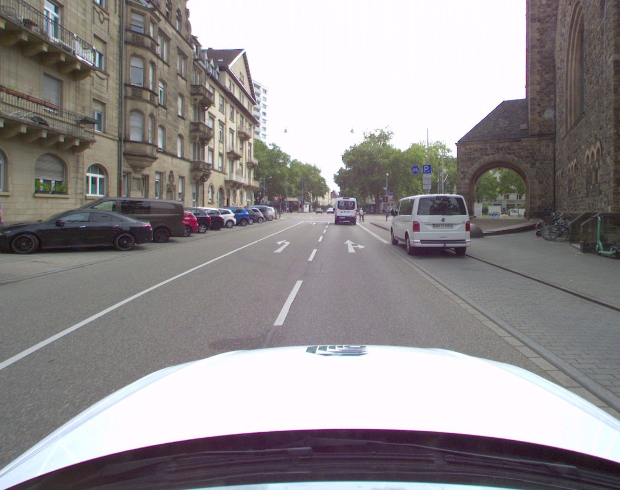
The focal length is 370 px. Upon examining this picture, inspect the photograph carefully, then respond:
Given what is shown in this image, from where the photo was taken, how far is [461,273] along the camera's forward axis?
329 inches

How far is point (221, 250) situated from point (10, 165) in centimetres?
980

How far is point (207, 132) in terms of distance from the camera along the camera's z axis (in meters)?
35.8

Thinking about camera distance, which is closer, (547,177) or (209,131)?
(547,177)

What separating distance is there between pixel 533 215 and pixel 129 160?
29084 millimetres

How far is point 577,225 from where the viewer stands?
1272cm

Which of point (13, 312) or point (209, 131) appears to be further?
point (209, 131)

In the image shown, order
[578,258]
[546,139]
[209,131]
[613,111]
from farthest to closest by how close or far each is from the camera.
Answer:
[209,131]
[546,139]
[613,111]
[578,258]

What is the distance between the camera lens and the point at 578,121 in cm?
1778

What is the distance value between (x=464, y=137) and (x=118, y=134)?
25618 millimetres

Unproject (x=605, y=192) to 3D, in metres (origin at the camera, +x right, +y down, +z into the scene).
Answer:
(11.20, -1.97, 13.12)

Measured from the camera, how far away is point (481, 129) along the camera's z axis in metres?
28.9

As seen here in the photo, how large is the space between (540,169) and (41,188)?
31258 mm

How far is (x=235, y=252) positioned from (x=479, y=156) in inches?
923

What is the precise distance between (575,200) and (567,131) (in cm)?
576

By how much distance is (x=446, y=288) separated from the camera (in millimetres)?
6834

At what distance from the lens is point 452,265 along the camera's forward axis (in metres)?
9.56

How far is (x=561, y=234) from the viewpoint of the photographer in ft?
47.9

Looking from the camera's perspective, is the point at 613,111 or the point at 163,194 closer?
the point at 613,111

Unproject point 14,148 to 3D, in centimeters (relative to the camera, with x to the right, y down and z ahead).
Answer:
(-1223, -403, 1573)

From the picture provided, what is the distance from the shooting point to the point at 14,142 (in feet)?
51.4

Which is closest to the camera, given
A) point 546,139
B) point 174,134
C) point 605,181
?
point 605,181

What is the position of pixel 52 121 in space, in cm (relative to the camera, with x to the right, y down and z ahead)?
(-1205, -581, 1749)
